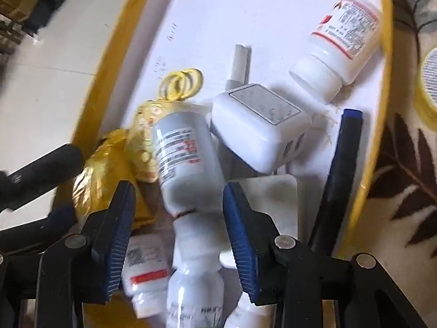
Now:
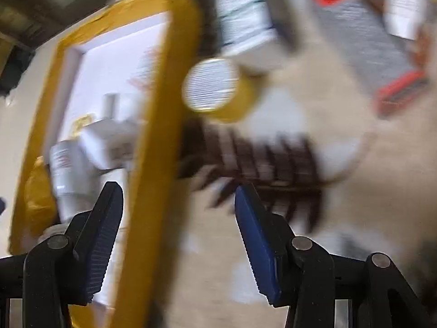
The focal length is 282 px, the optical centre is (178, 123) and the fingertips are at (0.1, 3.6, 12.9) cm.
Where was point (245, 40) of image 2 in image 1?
out of view
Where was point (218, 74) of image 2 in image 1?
out of view
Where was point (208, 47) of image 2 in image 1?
[407, 21]
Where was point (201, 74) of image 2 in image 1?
out of view
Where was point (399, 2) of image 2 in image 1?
out of view
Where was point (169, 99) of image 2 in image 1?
[388, 84]
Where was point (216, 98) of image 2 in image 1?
out of view
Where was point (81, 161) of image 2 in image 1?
[213, 150]
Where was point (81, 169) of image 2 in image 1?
[213, 164]
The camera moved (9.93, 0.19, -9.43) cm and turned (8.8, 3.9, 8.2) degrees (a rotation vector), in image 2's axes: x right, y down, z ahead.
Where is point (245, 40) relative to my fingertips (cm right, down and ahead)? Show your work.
In image 1: out of view, so can't triangulate
Estimated depth ≈ 17.4 cm
Right of the camera ≈ 4.4 cm
Down from the camera ≈ -5.4 cm
Offset = (right, down, depth) − fingertips = (4.4, -5.4, 17.4) − (0.1, 3.6, 12.9) = (4.3, -9.0, 4.5) cm
Between the fingers? no
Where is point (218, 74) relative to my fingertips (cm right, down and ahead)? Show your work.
In image 1: out of view, so can't triangulate
Estimated depth ≈ 18.5 cm
Right of the camera = (x − centre x) × depth ÷ focal length = (218 − 178) × 18.5 ÷ 282 = 2.6 cm
Down from the camera = (y − centre y) × depth ÷ focal length = (74 − 123) × 18.5 ÷ 282 = -3.2 cm
Offset = (right, down, depth) − fingertips = (2.6, -3.2, 18.5) − (0.1, 3.6, 12.9) = (2.5, -6.8, 5.6) cm
Between the fingers? no
